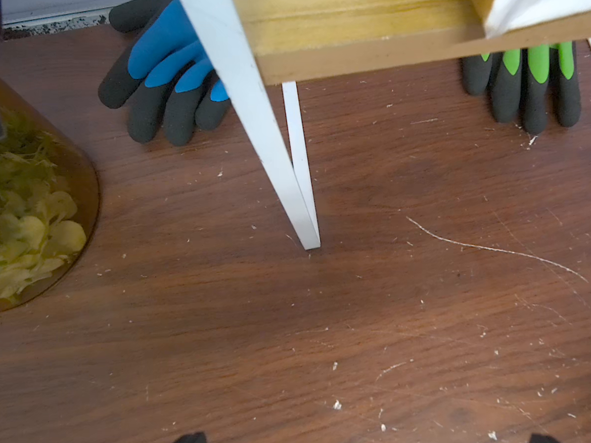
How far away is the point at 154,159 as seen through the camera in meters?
0.304

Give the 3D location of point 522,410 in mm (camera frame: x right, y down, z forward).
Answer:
(152, 119, 190)

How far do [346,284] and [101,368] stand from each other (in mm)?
176

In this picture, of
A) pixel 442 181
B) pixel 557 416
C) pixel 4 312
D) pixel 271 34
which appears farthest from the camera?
pixel 4 312

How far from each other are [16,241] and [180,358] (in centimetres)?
12.0

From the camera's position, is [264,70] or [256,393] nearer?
[264,70]

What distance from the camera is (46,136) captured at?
0.873ft

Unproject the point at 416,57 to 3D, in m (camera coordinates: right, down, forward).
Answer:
(0.040, -0.049, 0.107)

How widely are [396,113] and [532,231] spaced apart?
14.3 centimetres

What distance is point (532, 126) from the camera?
9.86 inches

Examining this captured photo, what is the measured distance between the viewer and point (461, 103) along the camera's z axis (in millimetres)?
277

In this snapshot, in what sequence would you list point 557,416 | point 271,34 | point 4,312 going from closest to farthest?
point 271,34
point 557,416
point 4,312

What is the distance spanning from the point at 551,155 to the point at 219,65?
0.272 metres

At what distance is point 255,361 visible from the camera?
233 mm

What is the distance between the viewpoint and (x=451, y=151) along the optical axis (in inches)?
10.34

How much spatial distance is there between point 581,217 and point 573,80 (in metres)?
0.109

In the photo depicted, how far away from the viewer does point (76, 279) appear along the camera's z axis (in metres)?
0.278

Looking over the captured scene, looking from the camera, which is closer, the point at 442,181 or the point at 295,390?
the point at 295,390

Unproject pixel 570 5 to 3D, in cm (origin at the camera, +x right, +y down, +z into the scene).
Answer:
(7.7, -5.7, 8.6)

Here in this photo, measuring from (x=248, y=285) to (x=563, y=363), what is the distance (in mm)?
231

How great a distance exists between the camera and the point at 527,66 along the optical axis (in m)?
0.255

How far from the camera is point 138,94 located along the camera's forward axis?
0.982ft
